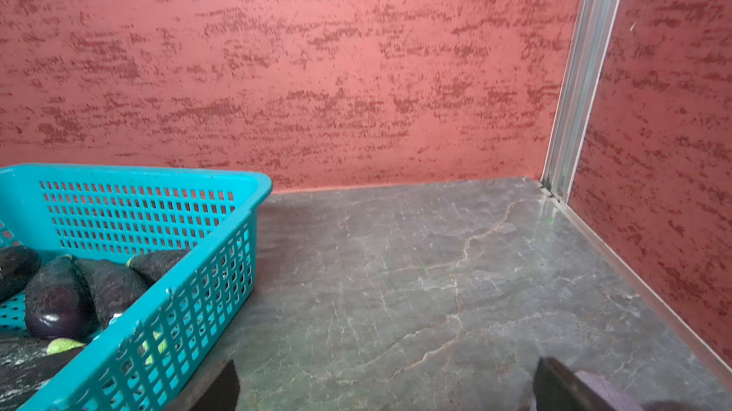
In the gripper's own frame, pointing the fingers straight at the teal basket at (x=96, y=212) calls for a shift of 336 millimeters to the left and 76 millimeters down.
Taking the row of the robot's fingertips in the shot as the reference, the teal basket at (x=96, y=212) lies above it.
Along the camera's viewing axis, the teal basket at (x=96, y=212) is 351 millimeters out.
